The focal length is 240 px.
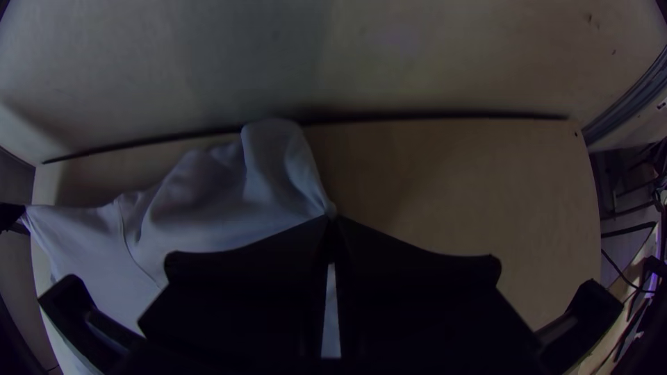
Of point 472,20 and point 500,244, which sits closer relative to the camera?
point 472,20

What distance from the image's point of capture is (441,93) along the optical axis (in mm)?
184

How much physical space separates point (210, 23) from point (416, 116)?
19.0cm

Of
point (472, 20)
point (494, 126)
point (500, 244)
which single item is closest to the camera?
point (472, 20)

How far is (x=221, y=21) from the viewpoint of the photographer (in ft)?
0.371

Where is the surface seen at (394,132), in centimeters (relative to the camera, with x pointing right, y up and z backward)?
(5.3, 2.2, -19.9)

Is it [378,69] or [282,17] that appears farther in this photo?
[378,69]

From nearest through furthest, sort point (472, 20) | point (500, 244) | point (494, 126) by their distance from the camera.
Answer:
point (472, 20) < point (500, 244) < point (494, 126)

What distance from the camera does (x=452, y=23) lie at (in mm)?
117

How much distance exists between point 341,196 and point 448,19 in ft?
0.485

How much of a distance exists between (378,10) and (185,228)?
7.52 inches

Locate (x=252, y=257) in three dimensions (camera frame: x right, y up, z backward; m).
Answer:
(-0.018, -0.023, -0.050)

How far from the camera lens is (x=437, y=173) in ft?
0.605

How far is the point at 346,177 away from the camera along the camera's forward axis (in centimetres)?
18.9

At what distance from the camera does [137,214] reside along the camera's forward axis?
15.2cm

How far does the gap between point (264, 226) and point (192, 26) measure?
0.447ft

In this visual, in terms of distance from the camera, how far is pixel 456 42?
5.14 inches

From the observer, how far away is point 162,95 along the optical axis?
168 millimetres

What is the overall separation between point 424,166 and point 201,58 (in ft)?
0.623

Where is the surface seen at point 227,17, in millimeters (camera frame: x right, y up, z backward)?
(-61, 82, -111)

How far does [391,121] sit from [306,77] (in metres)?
0.084

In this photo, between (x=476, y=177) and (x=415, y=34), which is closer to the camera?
(x=415, y=34)

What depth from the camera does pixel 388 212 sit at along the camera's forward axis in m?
0.178
